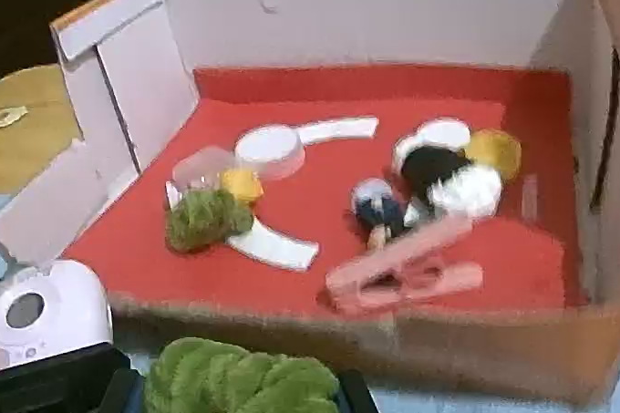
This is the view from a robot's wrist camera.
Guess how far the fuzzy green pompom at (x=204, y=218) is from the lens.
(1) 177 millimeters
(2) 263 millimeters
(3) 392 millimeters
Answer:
2
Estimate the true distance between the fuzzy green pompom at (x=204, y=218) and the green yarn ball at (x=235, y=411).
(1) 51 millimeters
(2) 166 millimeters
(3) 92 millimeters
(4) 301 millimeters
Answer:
2
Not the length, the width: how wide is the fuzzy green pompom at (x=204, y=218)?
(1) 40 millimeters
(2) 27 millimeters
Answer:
2
